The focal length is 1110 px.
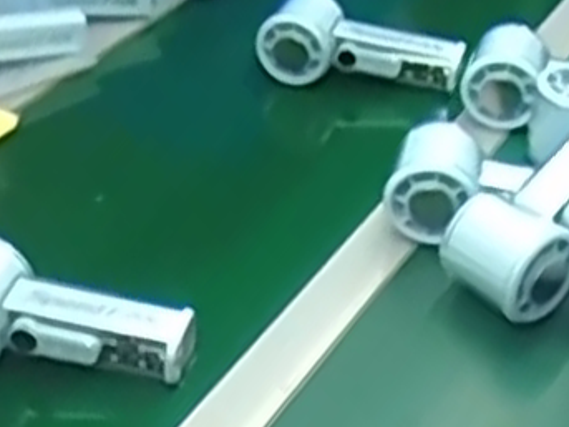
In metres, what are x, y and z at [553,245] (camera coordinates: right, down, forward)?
(0.149, 0.018, 0.614)

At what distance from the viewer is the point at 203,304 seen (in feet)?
2.651

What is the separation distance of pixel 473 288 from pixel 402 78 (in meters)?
0.268

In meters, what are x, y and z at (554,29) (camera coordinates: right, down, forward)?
(0.317, -0.216, 1.293)

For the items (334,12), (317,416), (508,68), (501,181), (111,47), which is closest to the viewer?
(317,416)

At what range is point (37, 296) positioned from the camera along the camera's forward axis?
2.058ft

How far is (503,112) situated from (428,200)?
169 millimetres

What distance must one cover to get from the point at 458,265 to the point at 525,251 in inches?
1.60

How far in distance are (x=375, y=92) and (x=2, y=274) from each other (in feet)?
1.232

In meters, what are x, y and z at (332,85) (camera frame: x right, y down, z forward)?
(0.039, -0.102, 0.891)

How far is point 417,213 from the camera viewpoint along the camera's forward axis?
0.678 m

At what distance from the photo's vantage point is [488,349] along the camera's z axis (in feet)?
2.043

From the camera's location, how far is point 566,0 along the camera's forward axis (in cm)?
126.7

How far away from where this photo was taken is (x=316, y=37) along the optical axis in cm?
86.1

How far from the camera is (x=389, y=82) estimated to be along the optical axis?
0.872m

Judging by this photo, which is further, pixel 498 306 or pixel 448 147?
pixel 448 147

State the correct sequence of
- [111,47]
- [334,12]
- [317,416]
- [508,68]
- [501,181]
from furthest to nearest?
[111,47] → [334,12] → [508,68] → [501,181] → [317,416]

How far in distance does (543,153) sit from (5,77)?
1.442 ft

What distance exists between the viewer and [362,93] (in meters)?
0.893

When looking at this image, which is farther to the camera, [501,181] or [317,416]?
[501,181]

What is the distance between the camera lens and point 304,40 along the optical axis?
2.827 feet

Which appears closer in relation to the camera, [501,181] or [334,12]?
[501,181]

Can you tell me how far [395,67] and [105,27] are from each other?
28.6 cm
